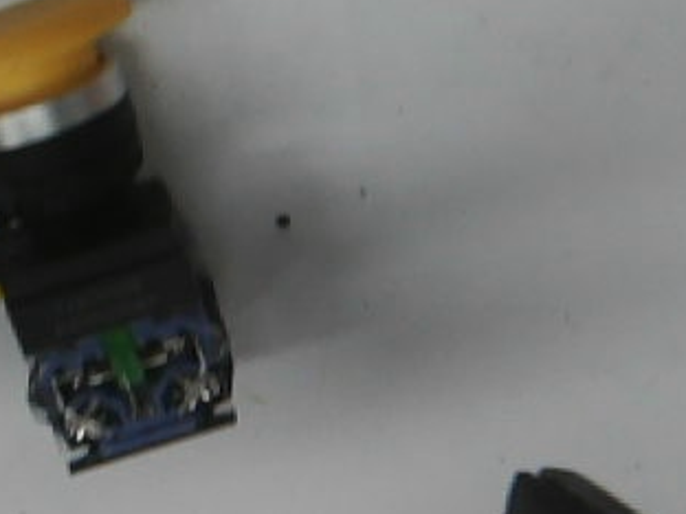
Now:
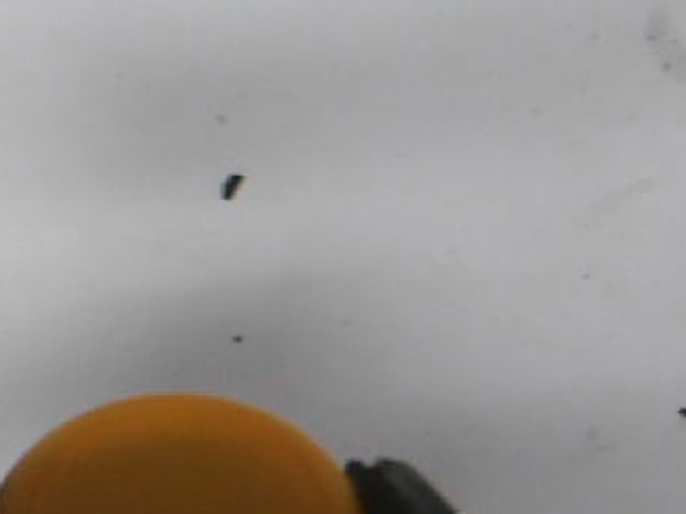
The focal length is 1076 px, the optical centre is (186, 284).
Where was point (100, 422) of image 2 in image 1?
moved
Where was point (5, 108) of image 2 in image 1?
out of view
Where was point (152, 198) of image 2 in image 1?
out of view
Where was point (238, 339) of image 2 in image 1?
out of view
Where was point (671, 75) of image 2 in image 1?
out of view
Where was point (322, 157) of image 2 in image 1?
out of view
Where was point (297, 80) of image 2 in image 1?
out of view
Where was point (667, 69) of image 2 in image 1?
out of view
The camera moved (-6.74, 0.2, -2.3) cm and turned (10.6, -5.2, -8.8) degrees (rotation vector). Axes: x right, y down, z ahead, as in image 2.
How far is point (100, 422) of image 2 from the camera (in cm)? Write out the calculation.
Same point in image 1: it moved, so can't triangulate
Estimated depth ≈ 10.9 cm
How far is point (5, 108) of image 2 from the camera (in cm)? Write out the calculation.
Same point in image 1: out of view, so can't triangulate
Estimated depth ≈ 22.8 cm
